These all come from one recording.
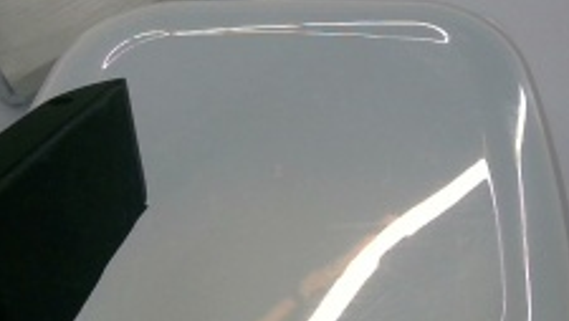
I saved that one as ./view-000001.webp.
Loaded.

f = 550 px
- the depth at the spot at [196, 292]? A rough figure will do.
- 179 mm
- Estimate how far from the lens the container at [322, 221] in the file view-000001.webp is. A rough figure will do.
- 187 mm
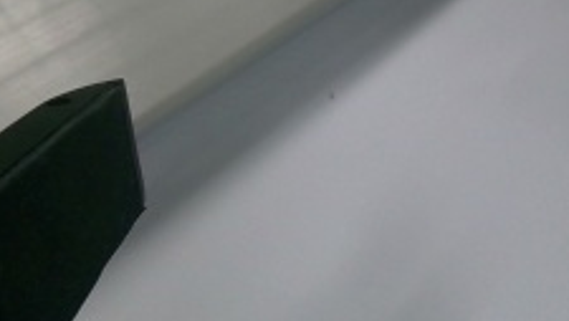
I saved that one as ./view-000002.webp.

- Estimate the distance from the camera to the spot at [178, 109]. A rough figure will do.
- 254 mm
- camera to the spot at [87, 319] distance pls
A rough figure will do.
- 203 mm
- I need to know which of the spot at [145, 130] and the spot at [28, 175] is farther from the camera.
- The spot at [145, 130]
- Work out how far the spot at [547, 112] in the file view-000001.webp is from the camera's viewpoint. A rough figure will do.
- 199 mm
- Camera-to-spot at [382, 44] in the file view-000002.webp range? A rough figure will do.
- 283 mm
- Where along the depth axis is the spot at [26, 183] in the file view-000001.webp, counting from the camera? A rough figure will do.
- 71 mm
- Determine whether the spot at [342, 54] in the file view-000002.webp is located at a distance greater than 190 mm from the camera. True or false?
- True
